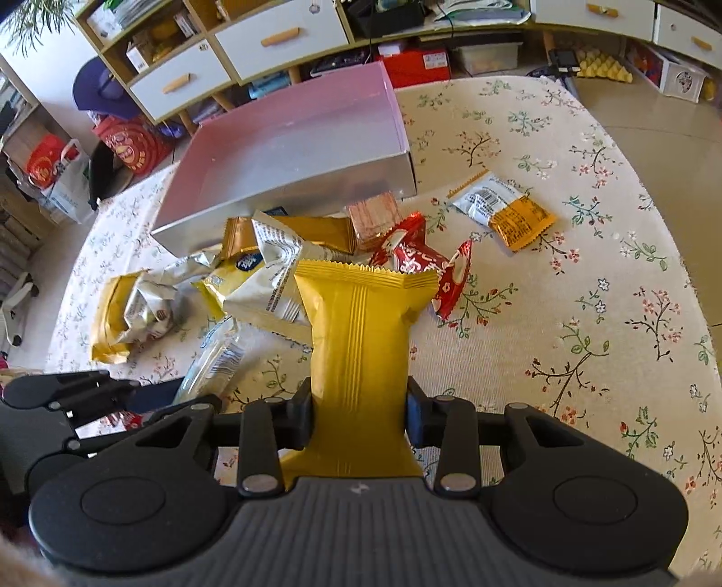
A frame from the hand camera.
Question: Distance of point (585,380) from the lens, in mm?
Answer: around 165 mm

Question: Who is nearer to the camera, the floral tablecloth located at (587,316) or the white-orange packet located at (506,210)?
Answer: the floral tablecloth

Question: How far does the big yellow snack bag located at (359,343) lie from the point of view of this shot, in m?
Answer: around 0.119 m

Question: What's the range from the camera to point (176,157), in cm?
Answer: around 110.8 cm

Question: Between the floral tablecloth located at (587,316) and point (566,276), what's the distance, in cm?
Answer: around 3.2 cm

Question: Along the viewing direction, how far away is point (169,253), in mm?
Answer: around 333 mm

